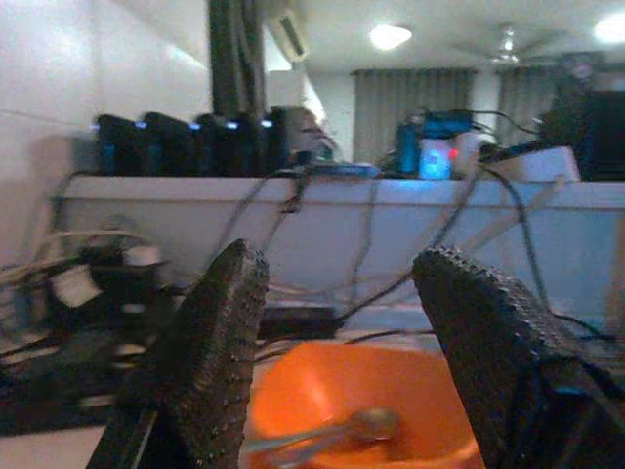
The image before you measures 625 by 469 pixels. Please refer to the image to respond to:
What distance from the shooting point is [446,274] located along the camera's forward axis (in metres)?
0.09

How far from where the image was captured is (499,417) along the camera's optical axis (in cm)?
6.6

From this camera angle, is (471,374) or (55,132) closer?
(471,374)

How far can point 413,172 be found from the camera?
0.65m

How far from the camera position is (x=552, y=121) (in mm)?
760

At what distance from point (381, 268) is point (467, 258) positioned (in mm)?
532

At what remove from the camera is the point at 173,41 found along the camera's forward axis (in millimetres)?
1080

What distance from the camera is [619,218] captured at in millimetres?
559

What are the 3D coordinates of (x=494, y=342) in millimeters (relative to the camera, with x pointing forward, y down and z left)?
(68, 19, -32)

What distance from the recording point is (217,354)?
0.07 meters

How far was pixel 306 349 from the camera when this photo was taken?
424 millimetres

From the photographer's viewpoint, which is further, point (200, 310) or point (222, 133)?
point (222, 133)

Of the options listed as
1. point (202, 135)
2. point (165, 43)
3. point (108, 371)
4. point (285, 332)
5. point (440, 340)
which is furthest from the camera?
point (165, 43)

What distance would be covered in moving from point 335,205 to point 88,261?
380 millimetres

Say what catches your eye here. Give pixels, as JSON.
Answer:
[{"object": "spoon", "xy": [324, 440]}]

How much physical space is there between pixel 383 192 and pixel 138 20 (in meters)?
0.76

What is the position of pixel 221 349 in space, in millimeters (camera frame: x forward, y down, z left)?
(67, 19, 16)

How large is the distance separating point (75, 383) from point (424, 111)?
1.969 feet
